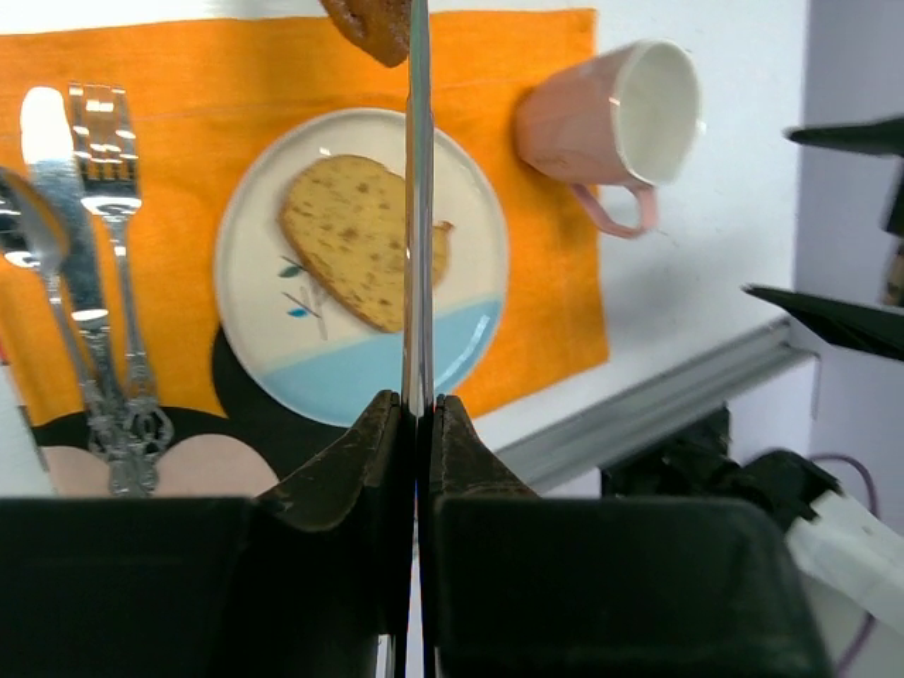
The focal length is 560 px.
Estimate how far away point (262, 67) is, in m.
0.309
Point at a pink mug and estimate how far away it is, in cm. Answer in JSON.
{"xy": [613, 120], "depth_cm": 31.5}
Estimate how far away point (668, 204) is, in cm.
51.4
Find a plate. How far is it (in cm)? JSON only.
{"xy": [318, 360], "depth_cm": 36.4}
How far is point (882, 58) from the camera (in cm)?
57.6
